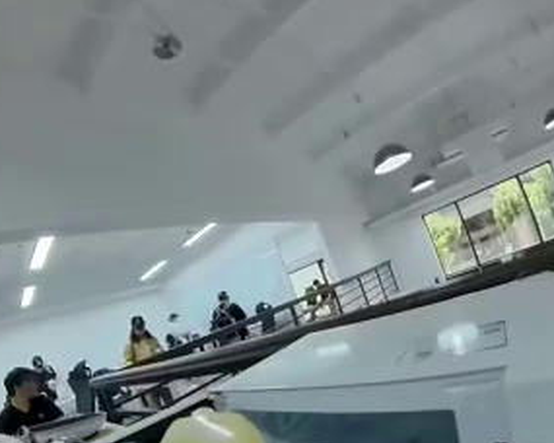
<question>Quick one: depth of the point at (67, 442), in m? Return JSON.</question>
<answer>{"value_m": 0.73}</answer>
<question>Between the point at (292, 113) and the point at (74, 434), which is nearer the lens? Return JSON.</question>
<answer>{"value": "point at (74, 434)"}</answer>
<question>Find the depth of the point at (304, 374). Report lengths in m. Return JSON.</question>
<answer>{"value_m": 0.29}</answer>
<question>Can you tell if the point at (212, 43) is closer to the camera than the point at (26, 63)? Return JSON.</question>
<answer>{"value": false}</answer>
